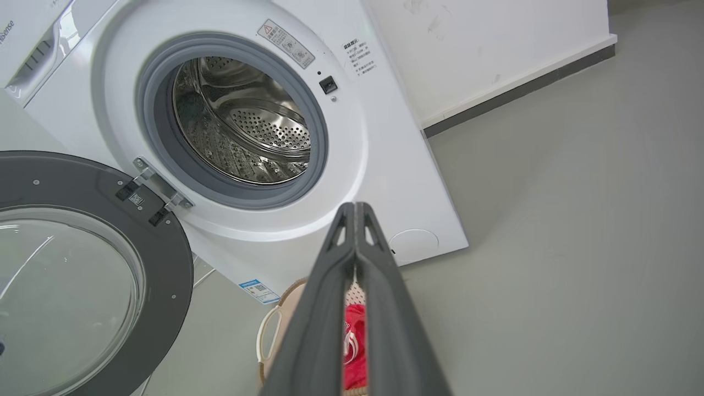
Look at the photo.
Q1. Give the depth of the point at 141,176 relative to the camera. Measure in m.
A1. 0.524 meters

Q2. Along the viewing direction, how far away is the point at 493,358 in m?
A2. 0.464 meters

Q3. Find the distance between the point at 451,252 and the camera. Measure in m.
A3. 0.658 meters

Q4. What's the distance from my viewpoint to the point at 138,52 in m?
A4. 0.405 meters

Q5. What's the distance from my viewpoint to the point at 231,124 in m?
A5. 0.864 meters

